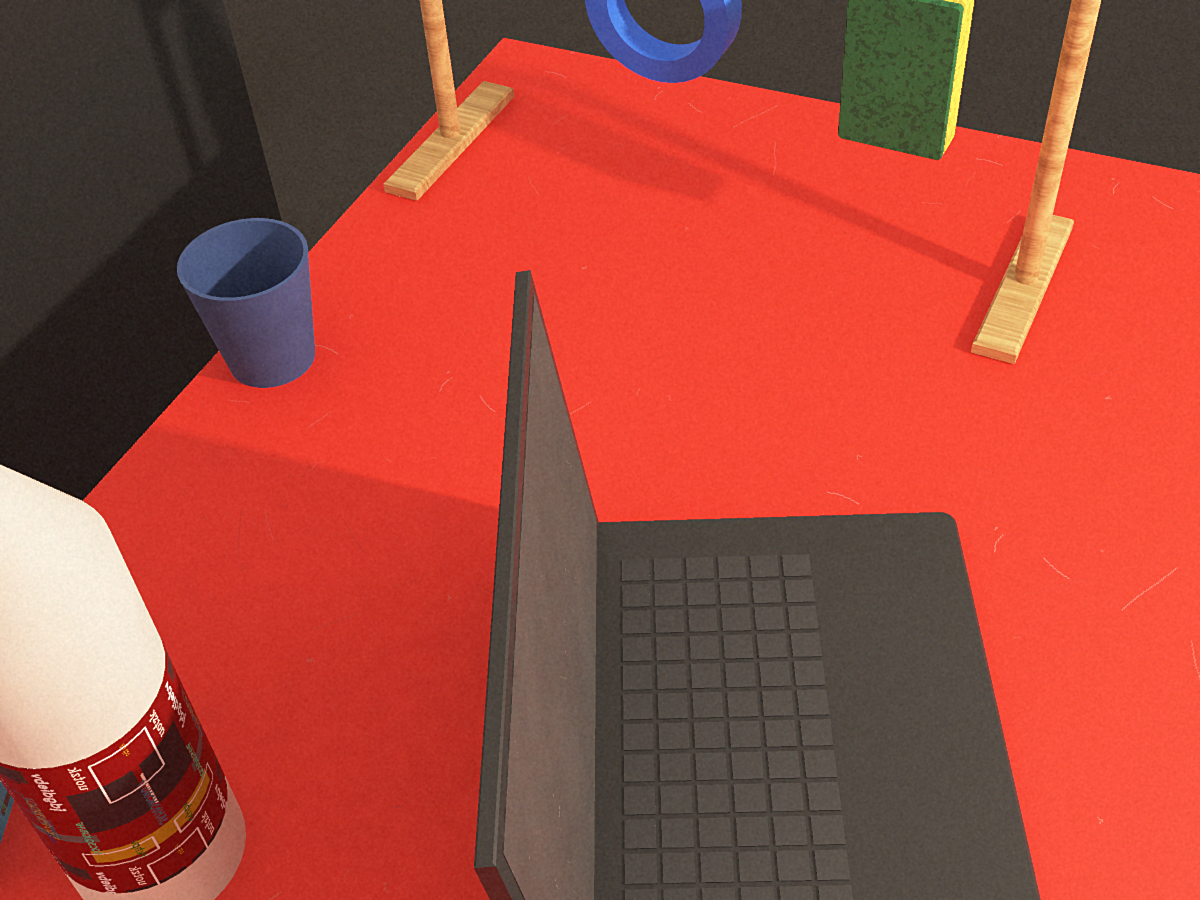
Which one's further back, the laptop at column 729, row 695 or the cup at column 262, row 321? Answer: the cup
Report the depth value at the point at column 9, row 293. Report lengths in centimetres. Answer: 125.1 centimetres
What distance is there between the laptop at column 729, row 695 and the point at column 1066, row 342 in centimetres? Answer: 38.0 centimetres
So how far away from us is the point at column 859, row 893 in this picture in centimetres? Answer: 68.9 centimetres
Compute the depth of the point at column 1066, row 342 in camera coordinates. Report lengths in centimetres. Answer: 96.8 centimetres
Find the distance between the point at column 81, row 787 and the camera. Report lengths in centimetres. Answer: 61.0 centimetres
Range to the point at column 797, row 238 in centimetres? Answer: 106.1 centimetres
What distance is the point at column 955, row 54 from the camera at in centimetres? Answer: 87.5 centimetres
